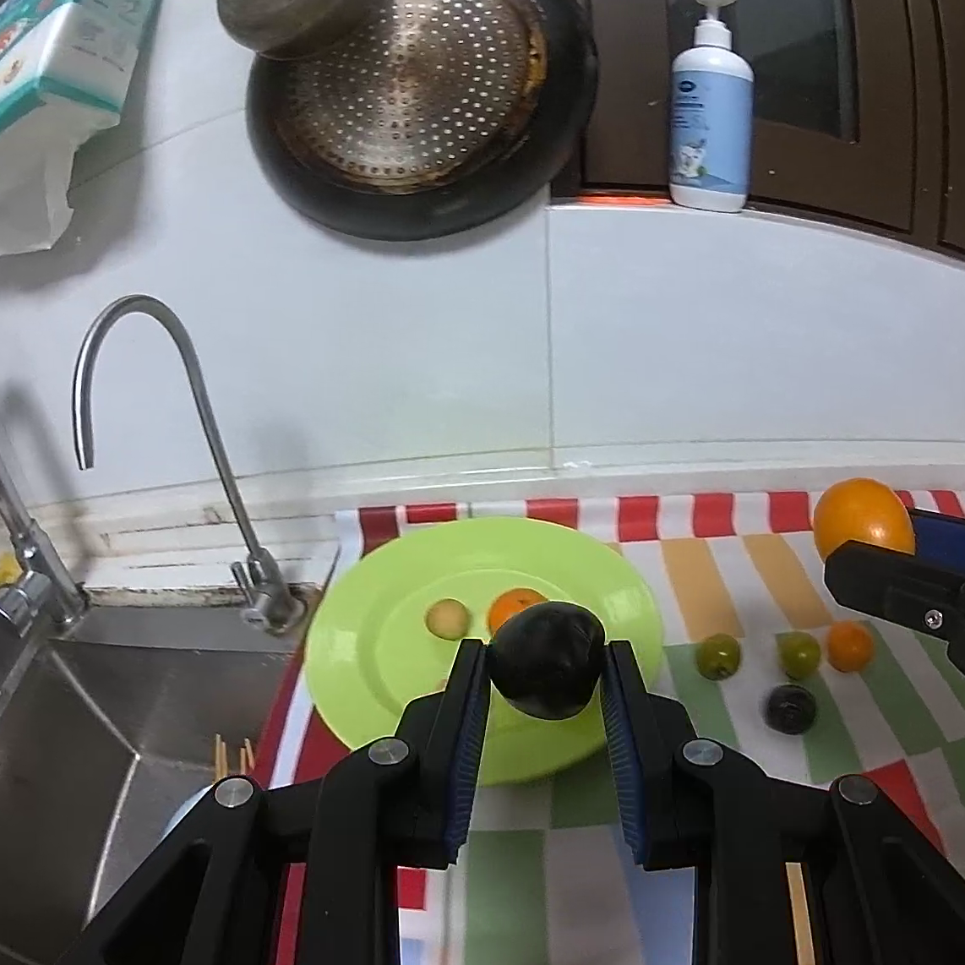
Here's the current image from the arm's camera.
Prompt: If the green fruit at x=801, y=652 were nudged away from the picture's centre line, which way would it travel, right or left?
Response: Right

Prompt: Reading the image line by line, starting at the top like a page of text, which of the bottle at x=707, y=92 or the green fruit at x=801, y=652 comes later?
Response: The green fruit

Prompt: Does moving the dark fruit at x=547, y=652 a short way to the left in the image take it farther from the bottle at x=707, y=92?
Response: Yes

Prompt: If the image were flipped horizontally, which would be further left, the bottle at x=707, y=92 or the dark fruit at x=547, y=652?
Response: The bottle

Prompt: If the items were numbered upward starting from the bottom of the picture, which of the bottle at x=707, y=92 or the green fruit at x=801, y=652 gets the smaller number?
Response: The green fruit

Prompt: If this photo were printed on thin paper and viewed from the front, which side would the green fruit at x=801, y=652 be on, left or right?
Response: Right

